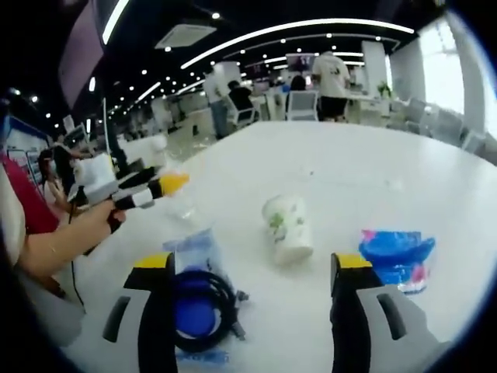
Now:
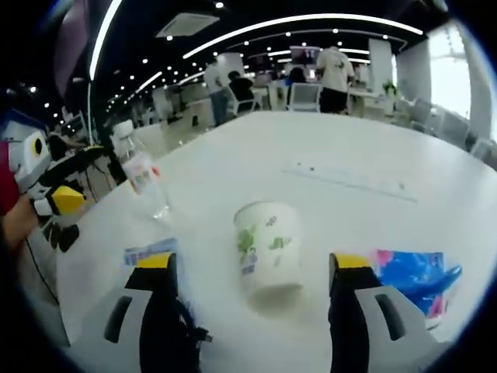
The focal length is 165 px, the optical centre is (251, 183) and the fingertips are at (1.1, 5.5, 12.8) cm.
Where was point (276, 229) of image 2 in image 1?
[297, 212]
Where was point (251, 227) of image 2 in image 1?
[280, 211]
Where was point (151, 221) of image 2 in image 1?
[181, 220]
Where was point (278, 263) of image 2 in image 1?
[300, 233]
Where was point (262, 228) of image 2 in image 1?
[288, 211]
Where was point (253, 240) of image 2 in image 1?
[283, 219]
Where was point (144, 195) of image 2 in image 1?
[173, 199]
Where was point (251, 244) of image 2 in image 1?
[282, 221]
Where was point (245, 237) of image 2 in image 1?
[276, 217]
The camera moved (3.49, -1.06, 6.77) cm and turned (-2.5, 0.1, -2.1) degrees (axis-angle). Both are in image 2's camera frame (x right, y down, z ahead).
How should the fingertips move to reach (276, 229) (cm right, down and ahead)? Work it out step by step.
Same point in image 1: (297, 212)
Lens distortion: small
With the camera's turn undone = (297, 212) rotated by (2.5, -0.1, 2.1) degrees = (295, 206)
Parallax in y = 206 - 229 = -23 px
Pixels from centre = 206 - 183 = 23 px
Depth = (focal length * move down - pixels from centre * move ahead) / parallax = (165 * (-1.06) - 23 * 6.77) / (-23) = (-174.9 - 155.71) / (-23) = -330.61 / (-23) = 14.4 cm
Right of the camera ≈ 2.3 cm
Down from the camera ≈ 4.2 cm
Offset = (right, down, depth) - fingertips = (2.3, 4.2, 14.4) - (1.1, 5.5, 12.8) = (1.2, -1.3, 1.6) cm
Between the fingers? no
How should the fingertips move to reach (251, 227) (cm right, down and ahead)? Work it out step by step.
Same point in image 1: (280, 211)
Lens distortion: small
With the camera's turn undone = (280, 211) rotated by (2.5, -0.1, 2.1) degrees = (279, 205)
Parallax in x = 279 - 251 = 28 px
Pixels from centre = 279 - 251 = 28 px
Depth = (focal length * move right - pixels from centre * move ahead) / parallax = (165 * 3.49 - 28 * 6.77) / 28 = (575.85 - 189.56) / 28 = 386.29 / 28 = 13.8 cm
Right of the camera = (x - centre x) * depth / focal length = (251 - 251) * 13.8 / 165 = 0.0 cm
Down from the camera = (y - centre y) * depth / focal length = (227 - 183) * 13.8 / 165 = 3.7 cm
Offset = (right, down, depth) - fingertips = (0.0, 3.7, 13.8) - (1.1, 5.5, 12.8) = (-1.1, -1.8, 1.0) cm
Between the fingers? maybe
